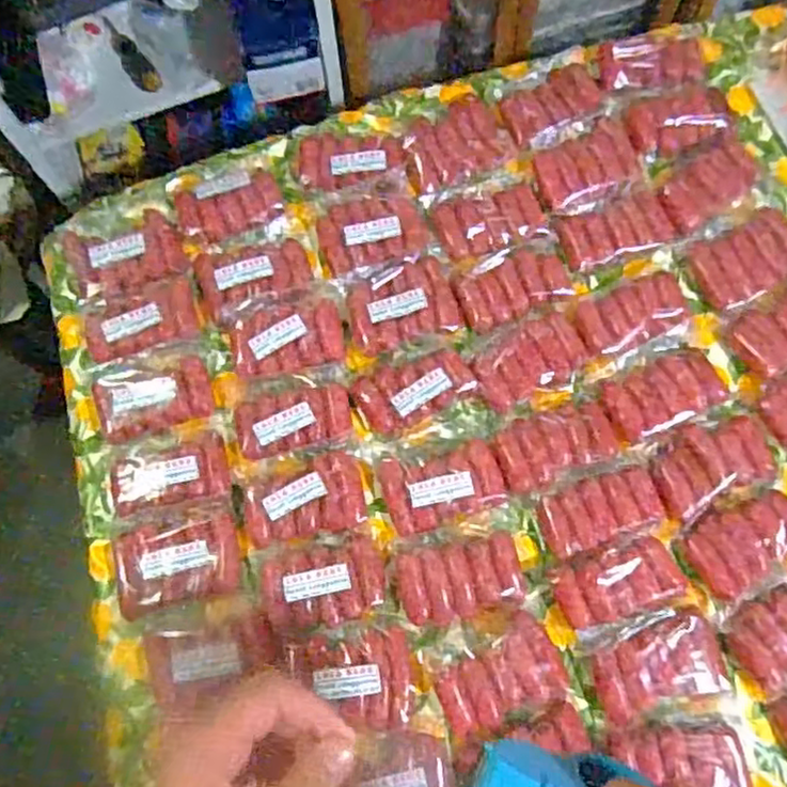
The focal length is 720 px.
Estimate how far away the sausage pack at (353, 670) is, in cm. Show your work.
Edge pixels: (291, 671), (417, 671)
Real span ≈ 13.2 cm
Span in pixels = 417 - 291 = 126 px
Depth = focal length * real span / span in pixels = 720 * 13.2 / 126 = 75.4 cm
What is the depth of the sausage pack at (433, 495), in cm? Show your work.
Edge pixels: (383, 501), (503, 474)
Real span ≈ 13.7 cm
Span in pixels = sqrt((503 - 383)^2 + (501 - 474)^2) = 123 px
Depth = focal length * real span / span in pixels = 720 * 13.7 / 123 = 80.2 cm
